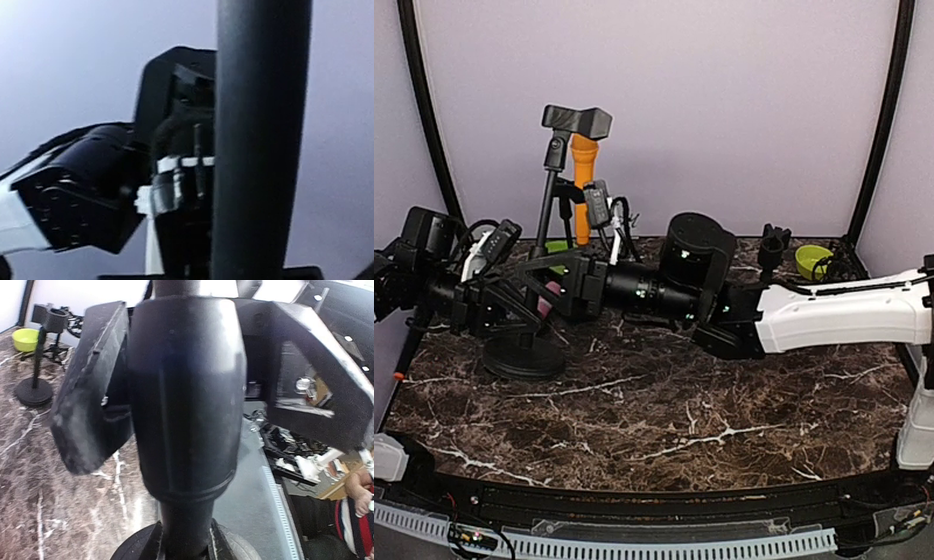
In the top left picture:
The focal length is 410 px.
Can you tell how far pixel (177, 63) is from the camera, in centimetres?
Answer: It's 20.1 centimetres away.
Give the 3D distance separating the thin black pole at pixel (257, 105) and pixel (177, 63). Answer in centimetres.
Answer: I'd say 15.5 centimetres.
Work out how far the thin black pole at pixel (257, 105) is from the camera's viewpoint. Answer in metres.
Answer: It's 0.051 metres away.
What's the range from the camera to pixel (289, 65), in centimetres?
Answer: Estimated at 4.9 centimetres.
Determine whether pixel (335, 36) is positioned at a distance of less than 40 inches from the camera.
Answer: Yes.
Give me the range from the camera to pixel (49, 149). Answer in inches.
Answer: Estimated at 10.5 inches.
